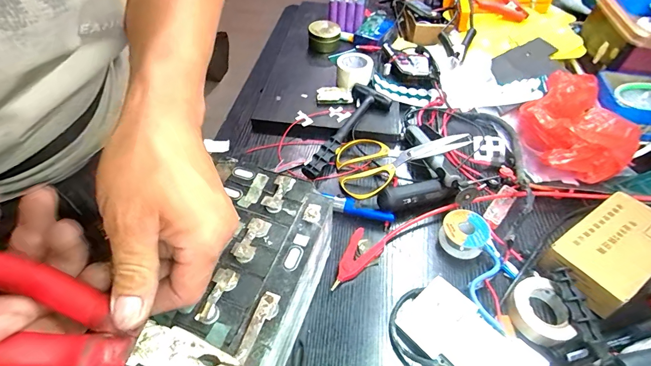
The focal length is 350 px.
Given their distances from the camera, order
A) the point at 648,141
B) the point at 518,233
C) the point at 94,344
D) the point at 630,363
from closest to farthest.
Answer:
the point at 94,344 → the point at 630,363 → the point at 518,233 → the point at 648,141

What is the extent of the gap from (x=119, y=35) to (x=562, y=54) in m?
0.769

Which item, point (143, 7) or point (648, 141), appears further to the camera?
point (648, 141)

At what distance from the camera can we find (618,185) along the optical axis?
18.79 inches

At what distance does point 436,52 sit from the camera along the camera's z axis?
2.220 ft

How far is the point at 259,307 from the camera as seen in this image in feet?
0.883

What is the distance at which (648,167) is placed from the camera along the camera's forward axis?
52.8 centimetres

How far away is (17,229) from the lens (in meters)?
0.223

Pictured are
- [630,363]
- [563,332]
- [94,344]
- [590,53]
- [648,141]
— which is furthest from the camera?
[590,53]

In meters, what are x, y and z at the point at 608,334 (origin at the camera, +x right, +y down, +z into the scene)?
(0.283, 0.152, 0.348)

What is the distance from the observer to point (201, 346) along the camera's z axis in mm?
229

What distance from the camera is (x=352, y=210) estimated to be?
44.7 cm

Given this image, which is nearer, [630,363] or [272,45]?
[630,363]

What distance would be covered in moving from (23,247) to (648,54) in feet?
2.582

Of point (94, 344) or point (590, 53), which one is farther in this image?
point (590, 53)

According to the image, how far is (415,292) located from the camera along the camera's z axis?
15.24 inches

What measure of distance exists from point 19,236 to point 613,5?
2.734 ft

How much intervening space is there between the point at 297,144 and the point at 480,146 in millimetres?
288

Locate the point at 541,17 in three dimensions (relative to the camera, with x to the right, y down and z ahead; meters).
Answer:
(0.440, -0.338, 0.710)

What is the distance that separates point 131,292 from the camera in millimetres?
207

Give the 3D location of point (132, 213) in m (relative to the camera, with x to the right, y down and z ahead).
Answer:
(-0.111, 0.017, 0.201)

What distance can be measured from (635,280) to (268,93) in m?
0.554

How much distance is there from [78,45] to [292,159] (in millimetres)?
316
